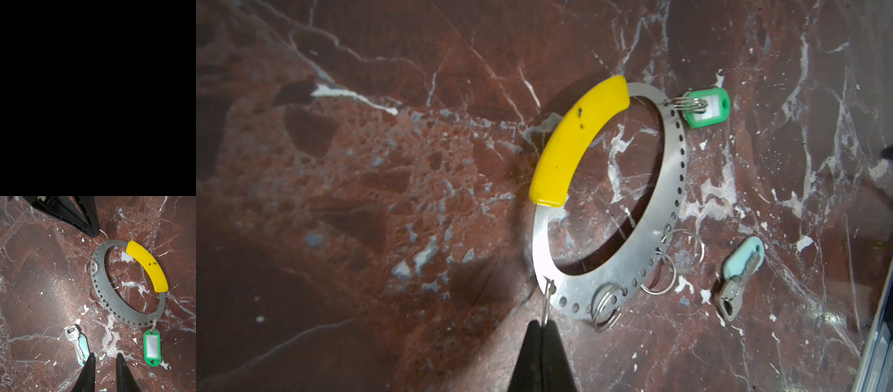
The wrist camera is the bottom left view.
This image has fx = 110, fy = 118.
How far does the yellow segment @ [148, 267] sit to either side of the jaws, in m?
Roughly 0.065 m to the right for the yellow segment @ [148, 267].

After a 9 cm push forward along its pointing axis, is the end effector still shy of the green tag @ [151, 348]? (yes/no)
No

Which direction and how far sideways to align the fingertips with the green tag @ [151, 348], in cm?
Just about 6.9 cm to the right.

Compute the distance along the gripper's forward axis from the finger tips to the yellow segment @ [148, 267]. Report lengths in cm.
9.3 cm or so.

